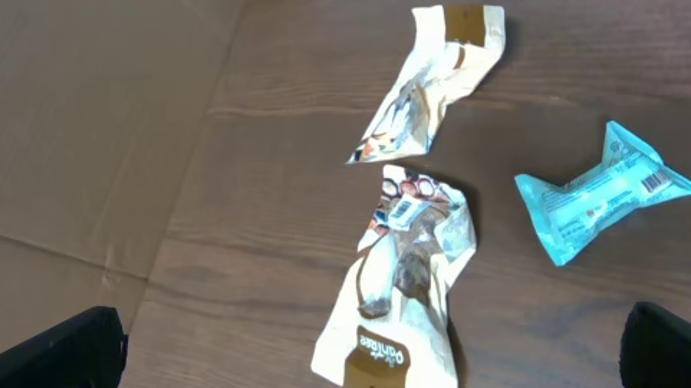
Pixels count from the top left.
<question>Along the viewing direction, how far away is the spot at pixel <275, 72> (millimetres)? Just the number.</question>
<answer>671</answer>
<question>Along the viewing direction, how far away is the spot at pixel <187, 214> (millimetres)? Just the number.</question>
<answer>646</answer>
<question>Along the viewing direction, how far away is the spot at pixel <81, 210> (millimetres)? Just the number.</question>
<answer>547</answer>
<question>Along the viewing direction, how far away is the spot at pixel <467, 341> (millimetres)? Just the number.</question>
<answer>428</answer>
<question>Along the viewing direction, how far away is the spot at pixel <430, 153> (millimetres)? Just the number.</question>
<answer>512</answer>
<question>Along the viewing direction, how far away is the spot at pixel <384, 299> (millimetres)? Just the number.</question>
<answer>443</answer>
